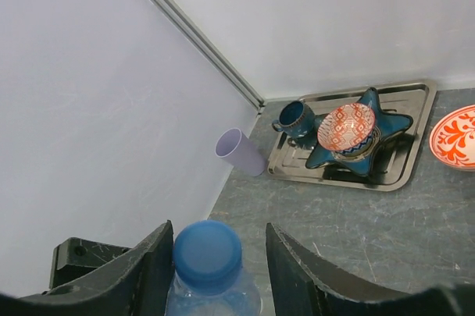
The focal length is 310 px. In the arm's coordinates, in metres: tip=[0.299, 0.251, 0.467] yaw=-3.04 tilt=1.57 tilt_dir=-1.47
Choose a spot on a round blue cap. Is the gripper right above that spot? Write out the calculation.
Round blue cap: at (208, 249)
Going straight down, the gripper lands at: (219, 230)
Offset right in the image ≈ -0.001 m
Offset up in the image ≈ -0.013 m
Image right, in the arm's axes = (cos(yaw), sin(yaw)) = (cos(-3.04), sin(-3.04)) = (-0.995, -0.101)
Image up, in the arm's axes = (-sin(yaw), cos(yaw)) = (0.101, -0.995)
Move = offset right · image right + offset up · image up = -0.001 · (-0.995, -0.101) + (-0.013) · (0.101, -0.995) = (0.000, 0.013) m
Goal = tip + move = (0.299, 0.251) + (0.000, 0.013) = (0.299, 0.264) m
Length of the move = √(0.000² + 0.013²) = 0.013 m
Lined up (within 0.02 m)? 0.013 < 0.02, so yes
